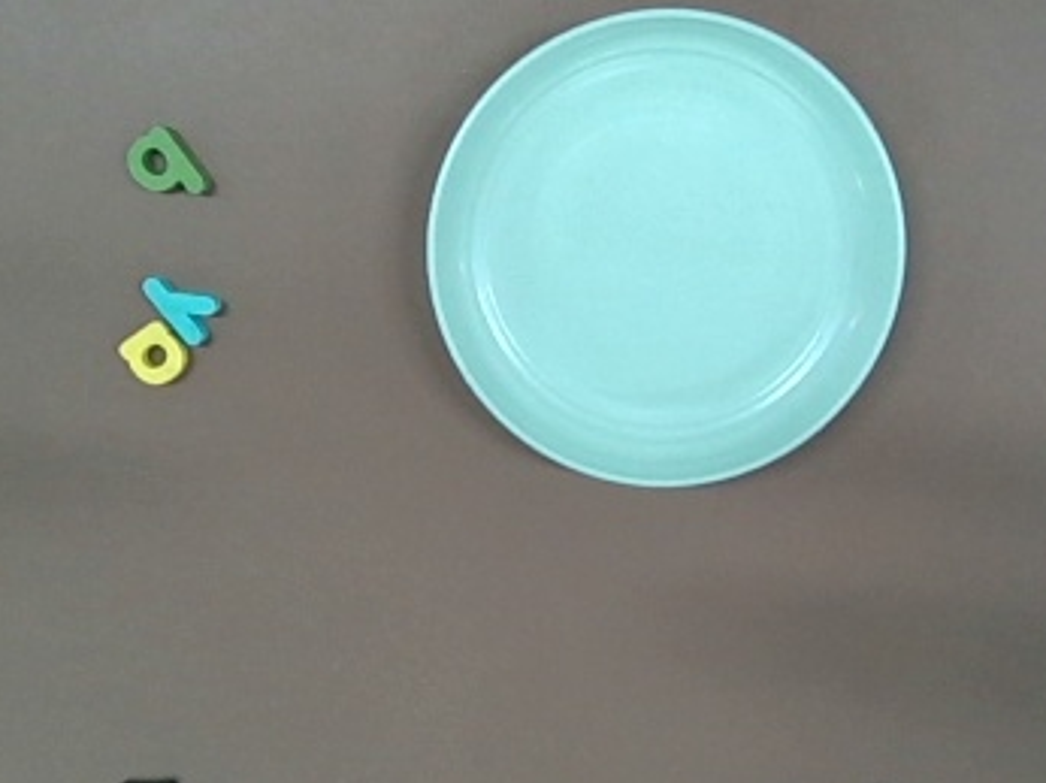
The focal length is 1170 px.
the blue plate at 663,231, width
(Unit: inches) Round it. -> Probably around 8 in.
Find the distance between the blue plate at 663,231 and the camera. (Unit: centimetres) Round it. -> About 50 cm from the camera.
